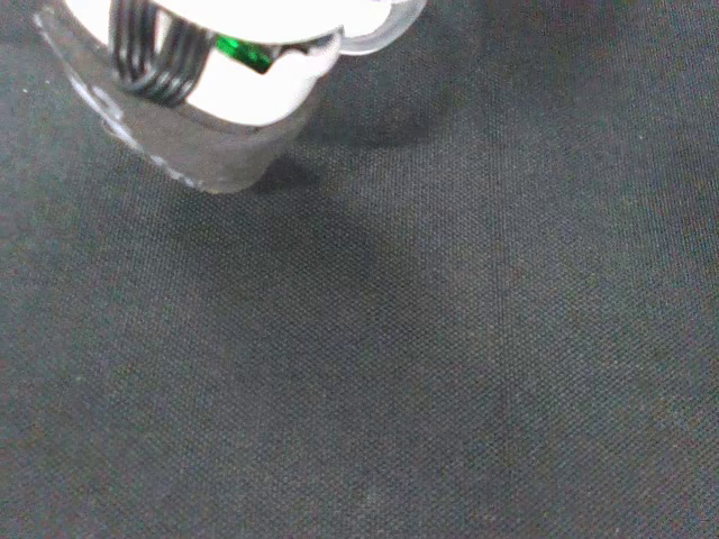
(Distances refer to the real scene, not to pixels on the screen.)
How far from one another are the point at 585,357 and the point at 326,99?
2.78 inches

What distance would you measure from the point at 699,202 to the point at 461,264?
5.0 centimetres

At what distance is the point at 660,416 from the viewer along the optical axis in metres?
0.117

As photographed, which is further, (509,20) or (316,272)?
(509,20)

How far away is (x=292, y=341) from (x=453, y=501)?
37mm

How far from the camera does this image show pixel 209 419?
0.112 meters

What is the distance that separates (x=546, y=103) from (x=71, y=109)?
95 mm

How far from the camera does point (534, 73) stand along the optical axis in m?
0.145

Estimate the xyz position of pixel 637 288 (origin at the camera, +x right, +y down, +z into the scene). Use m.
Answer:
(0.050, 0.003, 0.127)

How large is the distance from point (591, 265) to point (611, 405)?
26 millimetres

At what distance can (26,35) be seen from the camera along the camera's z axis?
14.1 cm

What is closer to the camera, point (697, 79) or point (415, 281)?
point (415, 281)

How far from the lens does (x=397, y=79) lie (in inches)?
5.61

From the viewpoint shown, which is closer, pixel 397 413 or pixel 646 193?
pixel 397 413

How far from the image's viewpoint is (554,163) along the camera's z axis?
0.136 metres

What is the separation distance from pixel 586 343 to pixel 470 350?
0.069ft

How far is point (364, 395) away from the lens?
115mm

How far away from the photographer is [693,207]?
0.134 m

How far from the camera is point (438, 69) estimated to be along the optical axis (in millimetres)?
144

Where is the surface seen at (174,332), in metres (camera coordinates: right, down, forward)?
(-0.032, 0.011, 0.118)

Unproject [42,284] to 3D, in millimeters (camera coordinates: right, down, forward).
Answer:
(-55, 2, 120)
